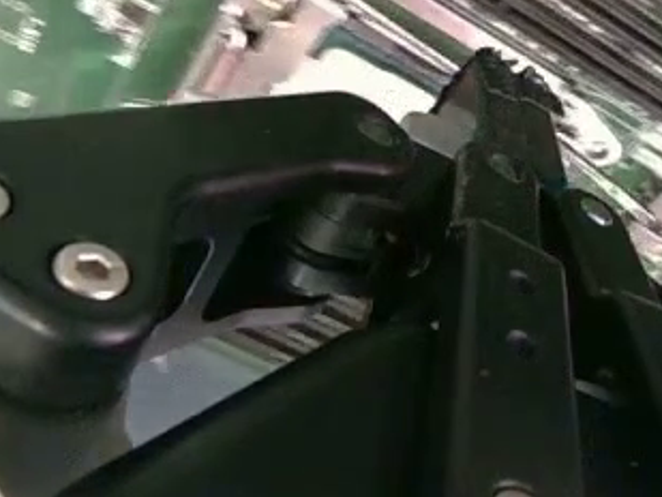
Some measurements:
Tell me the distance from the camera to the spot at 403,397. [inches] Answer in JSON.
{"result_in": 3.1}

Let me know the depth of the spot at 465,123. [inches] Answer in JSON.
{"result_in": 5.4}

What's the depth to the spot at 125,296? [inches] Answer in JSON.
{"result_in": 2.9}

What's the camera's distance to the spot at 121,408? [inches] Answer in JSON.
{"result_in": 3.1}

Find the distance between the spot at 603,127 and the spot at 465,123. [inches] Answer in JSON.
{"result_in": 2.5}

Give the depth of the spot at 80,58 relative to the camera. [inches] Answer in JSON.
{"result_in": 7.8}

